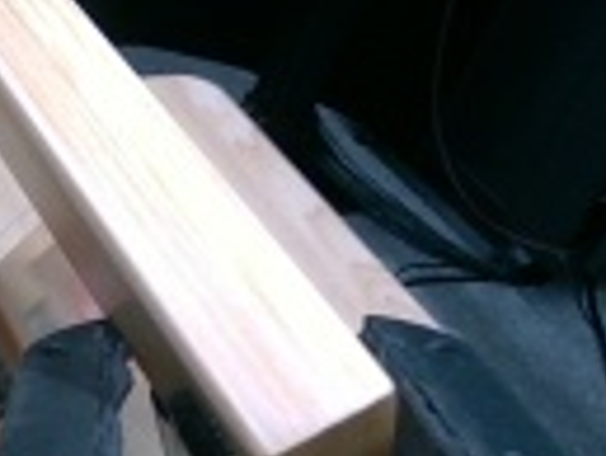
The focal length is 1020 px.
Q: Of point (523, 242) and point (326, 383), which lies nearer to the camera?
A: Point (326, 383)
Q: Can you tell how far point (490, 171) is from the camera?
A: 1.78 m
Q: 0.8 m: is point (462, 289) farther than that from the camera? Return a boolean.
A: True
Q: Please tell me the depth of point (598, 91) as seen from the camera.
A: 1.64 m
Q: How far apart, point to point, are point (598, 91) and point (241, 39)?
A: 0.61 m
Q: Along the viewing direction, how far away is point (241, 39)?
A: 1.88 m
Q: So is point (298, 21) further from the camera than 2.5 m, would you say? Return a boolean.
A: False
